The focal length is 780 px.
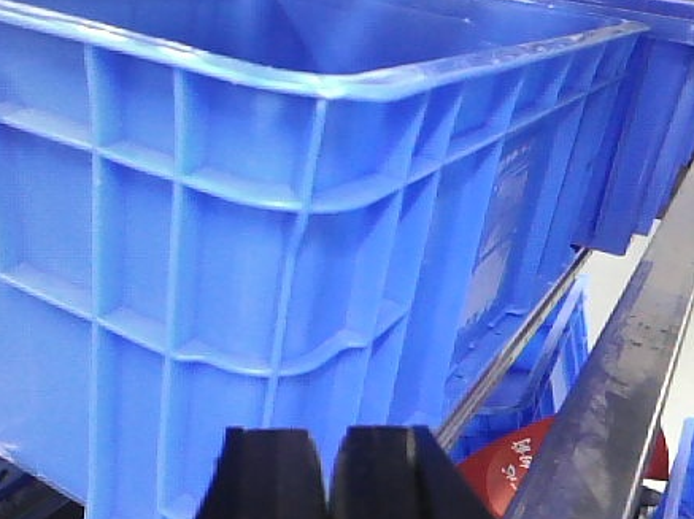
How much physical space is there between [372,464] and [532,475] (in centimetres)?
22.4

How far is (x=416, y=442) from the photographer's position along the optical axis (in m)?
0.107

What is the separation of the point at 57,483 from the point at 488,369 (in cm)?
21.2

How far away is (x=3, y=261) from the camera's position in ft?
0.763

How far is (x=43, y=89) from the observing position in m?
0.204

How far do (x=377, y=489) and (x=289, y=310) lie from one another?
0.103m

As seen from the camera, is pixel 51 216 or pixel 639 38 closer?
pixel 51 216

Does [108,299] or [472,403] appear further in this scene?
[472,403]

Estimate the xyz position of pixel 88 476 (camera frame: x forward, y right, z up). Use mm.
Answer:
(256, -85, -72)

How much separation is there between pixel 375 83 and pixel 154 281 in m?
0.080

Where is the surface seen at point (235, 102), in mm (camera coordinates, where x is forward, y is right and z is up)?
(178, -25, 36)

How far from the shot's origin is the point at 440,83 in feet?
0.649

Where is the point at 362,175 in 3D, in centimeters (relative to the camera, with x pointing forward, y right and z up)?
(19.7, 0.4, 2.1)

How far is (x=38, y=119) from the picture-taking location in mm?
205

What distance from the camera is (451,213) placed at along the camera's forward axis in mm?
280

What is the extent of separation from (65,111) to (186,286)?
0.055 metres

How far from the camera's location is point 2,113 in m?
0.207

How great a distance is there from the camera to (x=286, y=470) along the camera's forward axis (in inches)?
3.90

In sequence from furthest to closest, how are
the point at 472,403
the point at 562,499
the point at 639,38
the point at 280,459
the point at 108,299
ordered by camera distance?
the point at 639,38
the point at 472,403
the point at 562,499
the point at 108,299
the point at 280,459

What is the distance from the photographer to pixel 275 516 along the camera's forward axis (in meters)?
0.089

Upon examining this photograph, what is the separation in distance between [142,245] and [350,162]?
0.200 feet

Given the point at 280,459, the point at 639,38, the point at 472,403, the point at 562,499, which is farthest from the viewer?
the point at 639,38
